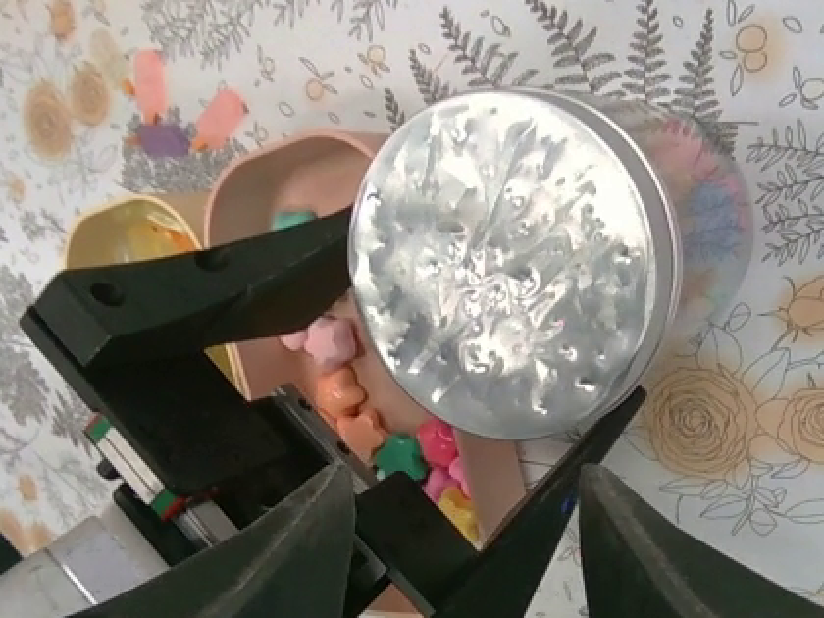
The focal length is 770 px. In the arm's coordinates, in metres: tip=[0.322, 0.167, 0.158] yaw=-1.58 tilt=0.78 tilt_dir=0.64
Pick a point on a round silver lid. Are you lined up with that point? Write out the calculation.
Round silver lid: pixel (507, 287)
Going straight down, the gripper lands at: (679, 343)
Error right in the picture ≈ -0.013 m
Error up in the picture ≈ 0.032 m
Picture right, in the arm's axes = (cos(yaw), sin(yaw)) = (cos(-1.58), sin(-1.58)) = (-0.009, -1.000)
Picture up, in the arm's axes = (-sin(yaw), cos(yaw)) = (1.000, -0.009)
Move = error right × picture right + error up × picture up = -0.013 × (-0.009, -1.000) + 0.032 × (1.000, -0.009) = (0.032, 0.013) m
New position = tip + move = (0.322, 0.167) + (0.032, 0.013) = (0.354, 0.180) m
Distance to move = √(0.032² + 0.013²) = 0.035 m
Lined up (within 0.02 m)? 0.035 ≥ 0.02, so no
